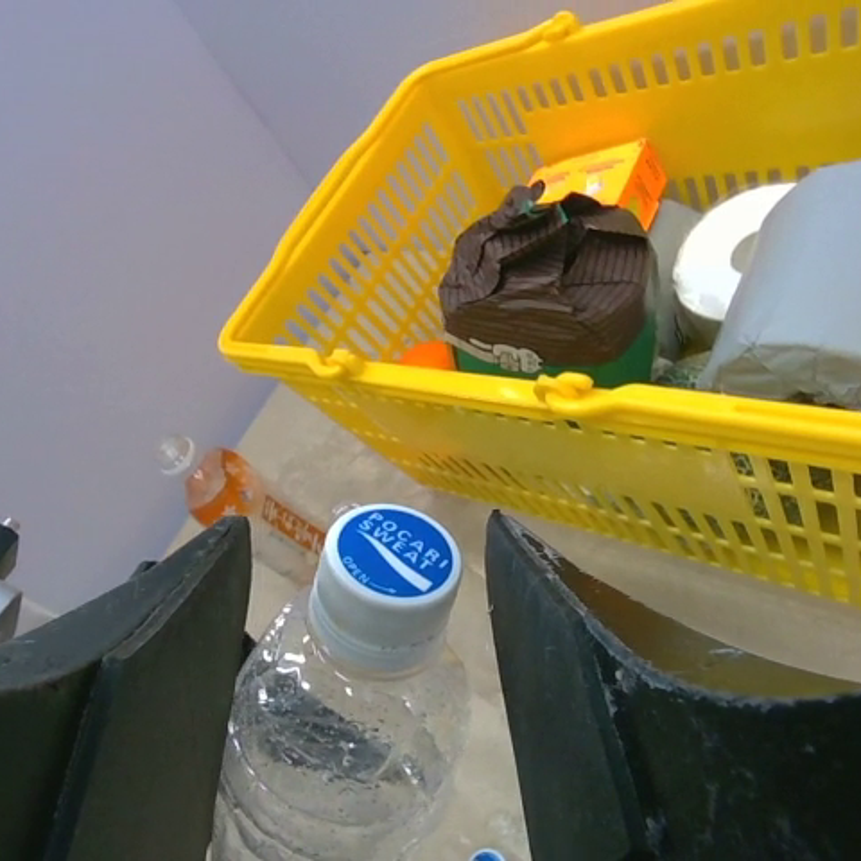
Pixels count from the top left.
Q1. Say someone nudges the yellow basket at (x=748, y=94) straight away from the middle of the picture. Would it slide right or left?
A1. Right.

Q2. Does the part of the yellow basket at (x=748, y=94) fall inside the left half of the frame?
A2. No.

